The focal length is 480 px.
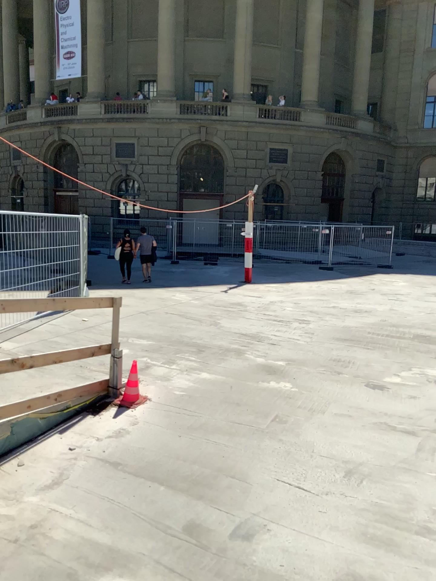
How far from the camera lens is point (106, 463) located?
4.19 meters

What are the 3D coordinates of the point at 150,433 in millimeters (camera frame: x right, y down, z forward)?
(-666, 1397, 4652)

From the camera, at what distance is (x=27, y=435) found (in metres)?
4.48

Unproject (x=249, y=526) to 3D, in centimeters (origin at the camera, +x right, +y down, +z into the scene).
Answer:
(21, 165, 335)

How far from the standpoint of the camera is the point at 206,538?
10.6 feet

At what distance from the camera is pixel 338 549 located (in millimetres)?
3152

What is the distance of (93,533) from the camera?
328 cm

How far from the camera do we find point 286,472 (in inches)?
159

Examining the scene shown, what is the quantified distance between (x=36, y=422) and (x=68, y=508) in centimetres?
123

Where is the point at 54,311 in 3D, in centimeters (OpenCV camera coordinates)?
(-155, 21, 454)

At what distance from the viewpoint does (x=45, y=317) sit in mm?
4449

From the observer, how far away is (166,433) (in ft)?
15.2

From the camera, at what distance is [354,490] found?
3.79 metres

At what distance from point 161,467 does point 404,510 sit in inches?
75.8
